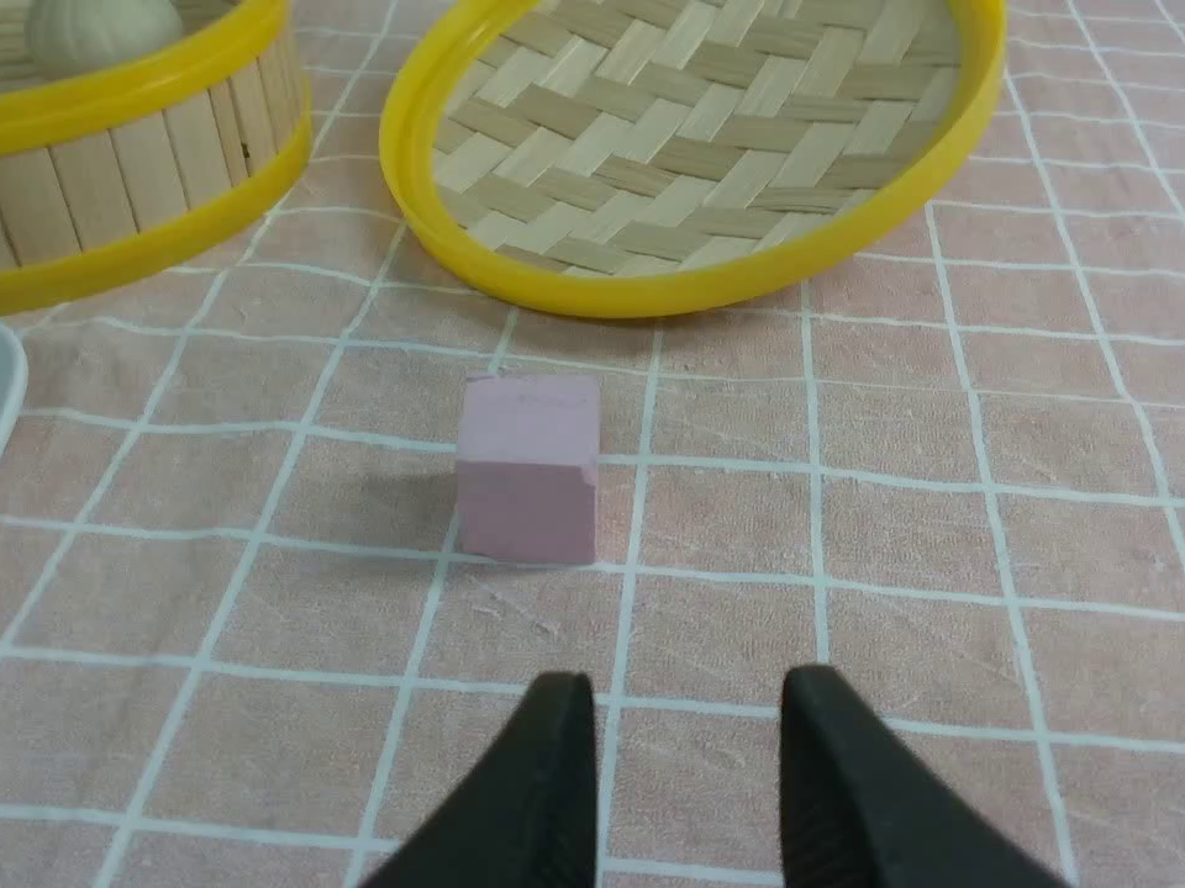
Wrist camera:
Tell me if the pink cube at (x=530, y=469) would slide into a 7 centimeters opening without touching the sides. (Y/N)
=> Y
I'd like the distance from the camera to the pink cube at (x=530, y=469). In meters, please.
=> From the lens, the pink cube at (x=530, y=469) is about 0.264 meters away.
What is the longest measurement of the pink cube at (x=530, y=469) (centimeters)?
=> The longest visible dimension of the pink cube at (x=530, y=469) is 4.8 centimeters.
